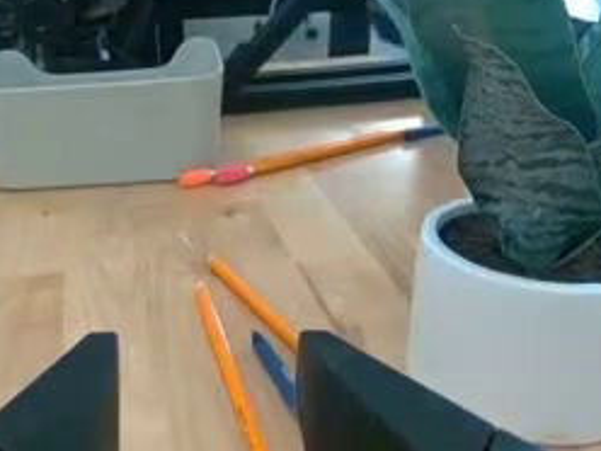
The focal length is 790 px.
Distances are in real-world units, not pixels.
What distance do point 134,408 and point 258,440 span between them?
0.062 m

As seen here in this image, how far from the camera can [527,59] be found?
28.2 cm

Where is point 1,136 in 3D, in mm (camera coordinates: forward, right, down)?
(532, -213, -63)

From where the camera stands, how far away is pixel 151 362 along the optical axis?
1.254 feet

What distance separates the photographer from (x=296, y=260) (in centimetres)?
48.1

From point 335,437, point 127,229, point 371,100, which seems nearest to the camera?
point 335,437

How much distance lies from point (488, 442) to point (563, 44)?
0.744 feet

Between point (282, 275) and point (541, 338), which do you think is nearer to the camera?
point (541, 338)

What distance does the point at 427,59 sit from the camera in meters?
0.297

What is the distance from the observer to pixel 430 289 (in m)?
0.345

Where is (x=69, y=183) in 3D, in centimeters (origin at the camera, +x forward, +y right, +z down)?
(56.4, -17.2, -3.2)

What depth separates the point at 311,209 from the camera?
1.794 feet

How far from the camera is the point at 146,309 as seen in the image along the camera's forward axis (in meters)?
0.427

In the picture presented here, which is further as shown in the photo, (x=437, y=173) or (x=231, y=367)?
(x=437, y=173)

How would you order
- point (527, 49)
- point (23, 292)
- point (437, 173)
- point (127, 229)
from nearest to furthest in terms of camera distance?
point (527, 49), point (23, 292), point (127, 229), point (437, 173)

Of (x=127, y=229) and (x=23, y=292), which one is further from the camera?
(x=127, y=229)

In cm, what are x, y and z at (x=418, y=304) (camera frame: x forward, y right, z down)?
(35.8, 4.9, 3.4)

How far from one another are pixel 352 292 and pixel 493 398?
125 mm

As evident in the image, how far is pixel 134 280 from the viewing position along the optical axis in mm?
458

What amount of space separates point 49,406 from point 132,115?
48.4 cm

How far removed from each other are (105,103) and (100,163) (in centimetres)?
4.8

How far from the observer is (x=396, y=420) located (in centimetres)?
8.0

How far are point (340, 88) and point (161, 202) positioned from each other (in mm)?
280
